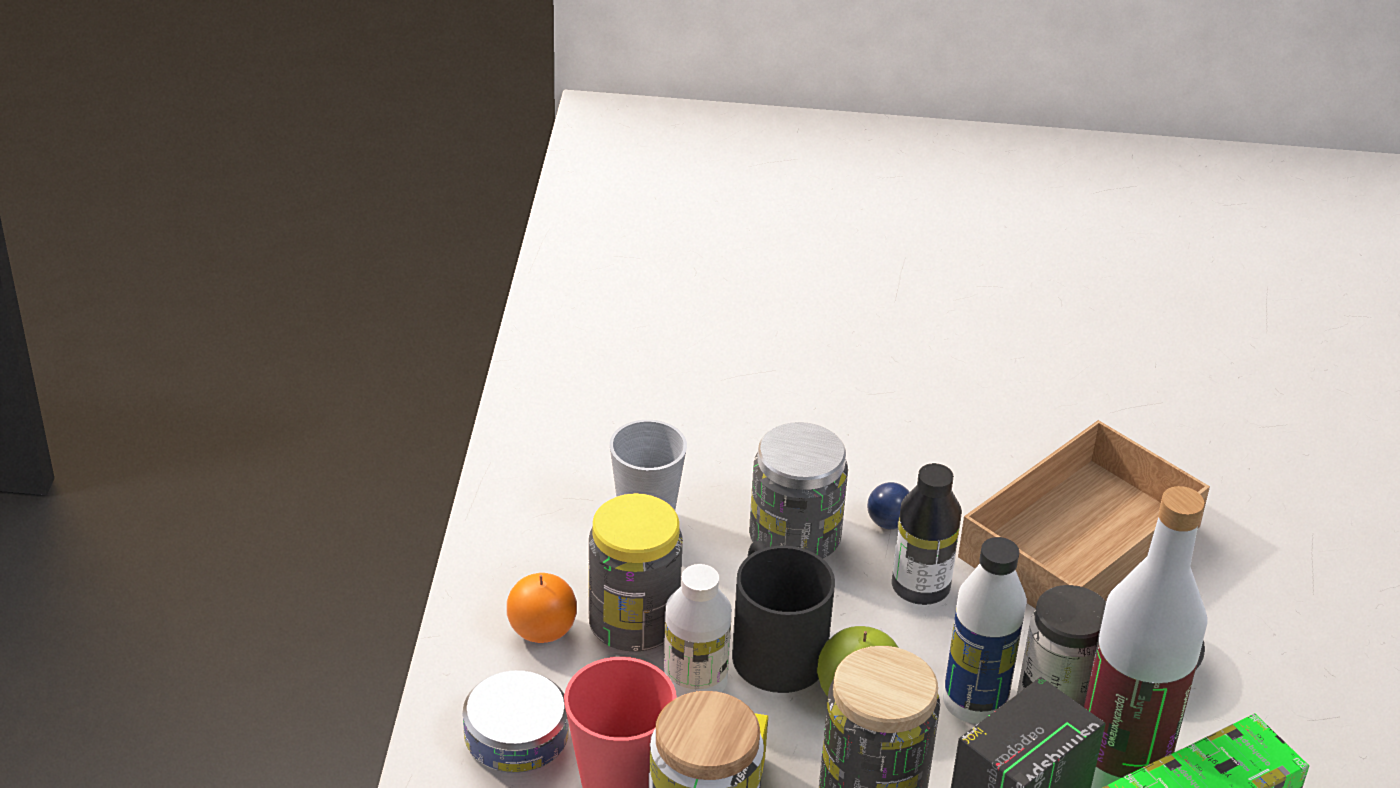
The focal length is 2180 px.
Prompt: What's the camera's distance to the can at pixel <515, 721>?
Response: Roughly 174 cm.

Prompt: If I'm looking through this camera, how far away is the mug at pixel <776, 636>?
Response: Somewhere near 178 cm.

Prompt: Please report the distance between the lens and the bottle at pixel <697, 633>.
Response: Estimated at 176 cm.

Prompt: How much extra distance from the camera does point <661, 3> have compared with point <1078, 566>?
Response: 51 cm, approximately.

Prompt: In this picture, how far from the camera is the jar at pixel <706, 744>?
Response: 160 cm or so.

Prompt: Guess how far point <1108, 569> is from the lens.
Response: Around 188 cm.

